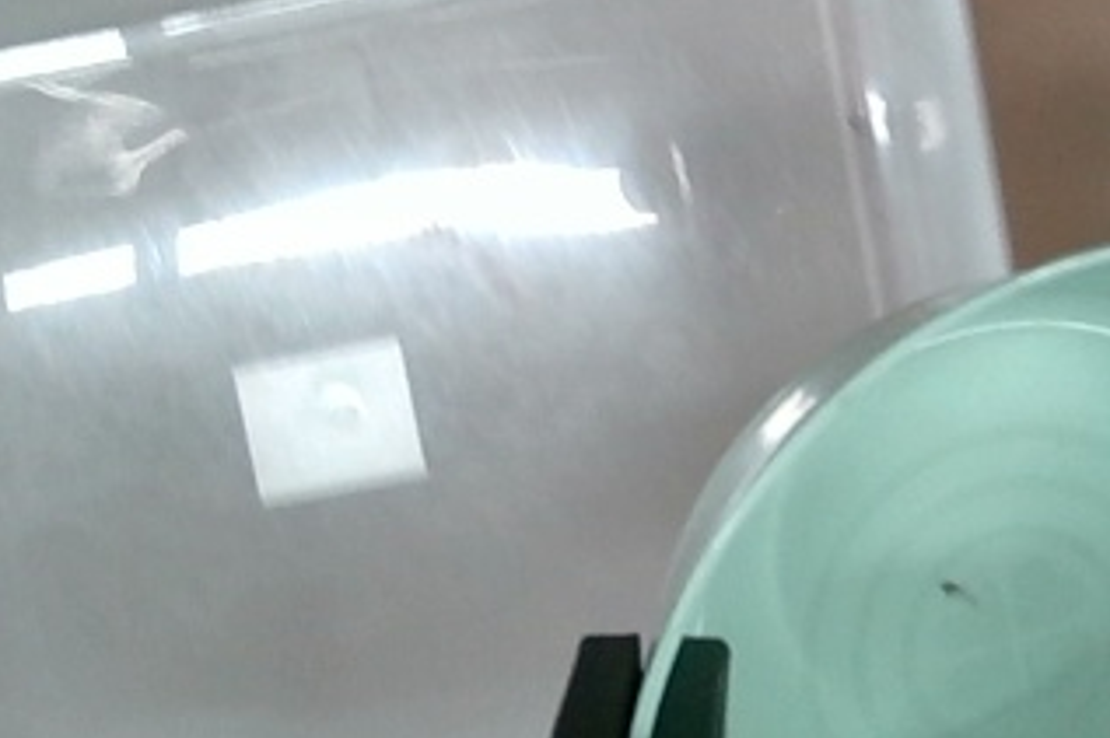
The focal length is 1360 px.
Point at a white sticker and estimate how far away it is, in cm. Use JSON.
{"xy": [327, 414], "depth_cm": 35.6}
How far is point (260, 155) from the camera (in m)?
0.352
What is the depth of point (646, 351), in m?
0.355
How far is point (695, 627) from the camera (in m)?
0.185
